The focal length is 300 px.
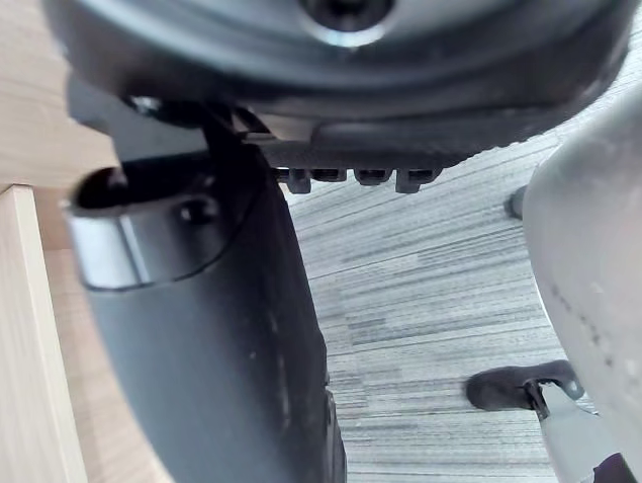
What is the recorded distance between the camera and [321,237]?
0.695 m

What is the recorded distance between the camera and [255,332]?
0.185 ft

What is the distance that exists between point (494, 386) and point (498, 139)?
1.985 ft

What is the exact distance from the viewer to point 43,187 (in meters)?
0.356

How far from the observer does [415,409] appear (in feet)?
1.978

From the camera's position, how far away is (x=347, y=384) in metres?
0.672

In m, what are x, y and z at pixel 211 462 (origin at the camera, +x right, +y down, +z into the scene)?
(-0.023, 0.046, 0.063)

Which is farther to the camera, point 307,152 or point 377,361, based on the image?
point 377,361

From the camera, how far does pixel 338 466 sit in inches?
4.30

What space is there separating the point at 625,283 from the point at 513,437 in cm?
61.8

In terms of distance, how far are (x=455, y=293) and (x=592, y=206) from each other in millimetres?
525

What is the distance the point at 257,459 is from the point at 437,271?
564 millimetres

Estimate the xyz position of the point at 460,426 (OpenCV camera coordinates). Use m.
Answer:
(0.263, 0.349, 0.564)

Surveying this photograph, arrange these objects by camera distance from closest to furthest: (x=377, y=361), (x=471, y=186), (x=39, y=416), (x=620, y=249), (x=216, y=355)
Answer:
(x=216, y=355)
(x=620, y=249)
(x=39, y=416)
(x=471, y=186)
(x=377, y=361)

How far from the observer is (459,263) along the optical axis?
1.827ft

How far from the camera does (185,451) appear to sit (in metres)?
0.061

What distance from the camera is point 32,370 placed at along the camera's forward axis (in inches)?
11.82

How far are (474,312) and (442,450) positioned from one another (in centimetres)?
28.1

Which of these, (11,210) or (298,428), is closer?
(298,428)

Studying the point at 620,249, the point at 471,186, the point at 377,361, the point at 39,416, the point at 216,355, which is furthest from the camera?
the point at 377,361

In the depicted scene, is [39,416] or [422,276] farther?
[422,276]

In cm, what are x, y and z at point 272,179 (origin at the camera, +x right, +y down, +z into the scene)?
(-1.0, -1.3, 6.6)

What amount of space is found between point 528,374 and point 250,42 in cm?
64.2
